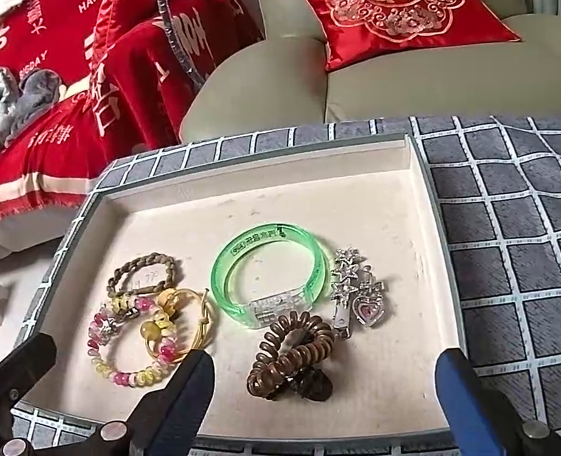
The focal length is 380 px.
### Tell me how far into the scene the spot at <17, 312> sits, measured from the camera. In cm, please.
Its depth is about 121.6 cm.

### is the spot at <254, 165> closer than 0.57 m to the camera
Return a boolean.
True

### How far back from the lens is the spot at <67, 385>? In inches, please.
Somewhere near 9.3 in.

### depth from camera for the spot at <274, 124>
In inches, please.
Looks like 21.6 in.

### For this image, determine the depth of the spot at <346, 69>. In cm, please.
That's 68.2 cm.

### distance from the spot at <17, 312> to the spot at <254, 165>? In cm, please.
They're about 144.5 cm apart.

